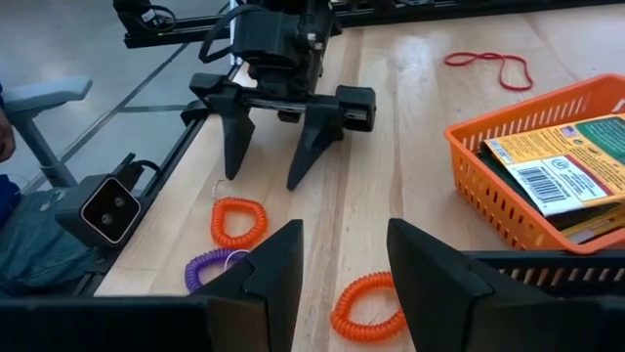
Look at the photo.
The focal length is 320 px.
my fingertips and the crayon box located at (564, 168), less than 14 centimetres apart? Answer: no
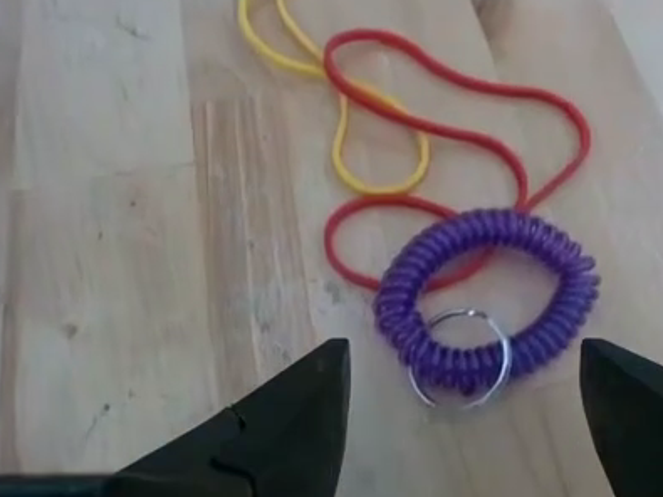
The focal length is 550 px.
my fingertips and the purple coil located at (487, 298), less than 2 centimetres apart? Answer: no
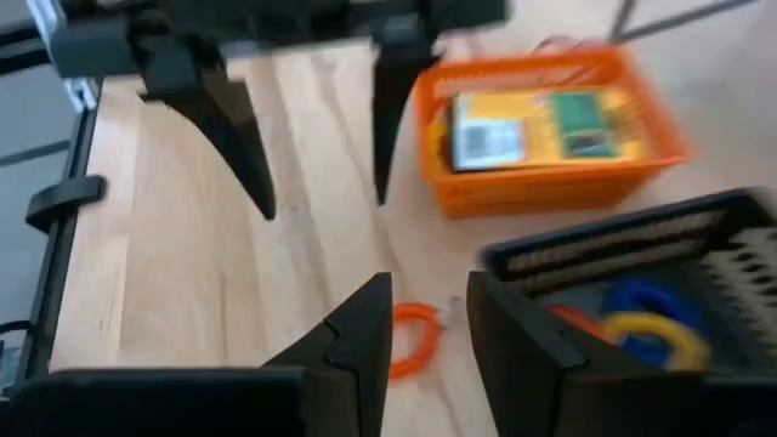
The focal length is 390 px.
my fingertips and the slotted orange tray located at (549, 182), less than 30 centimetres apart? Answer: yes
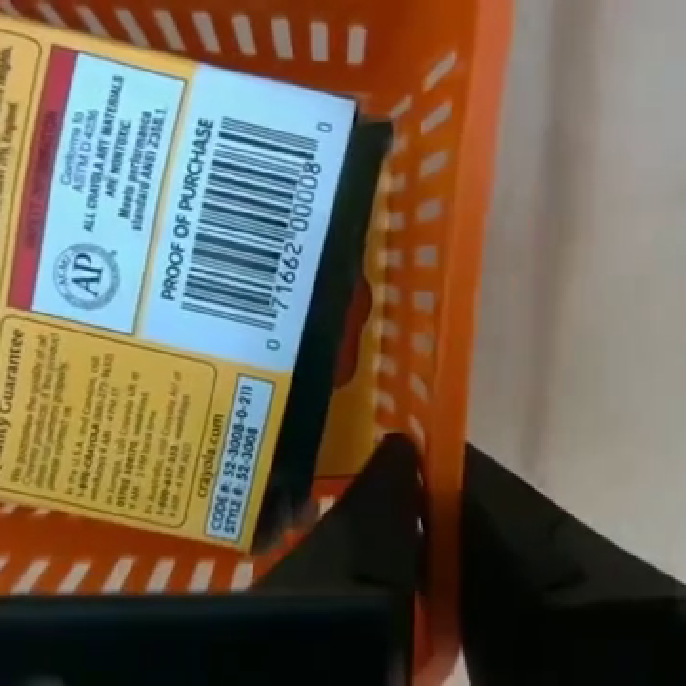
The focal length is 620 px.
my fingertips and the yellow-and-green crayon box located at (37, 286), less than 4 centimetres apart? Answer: no
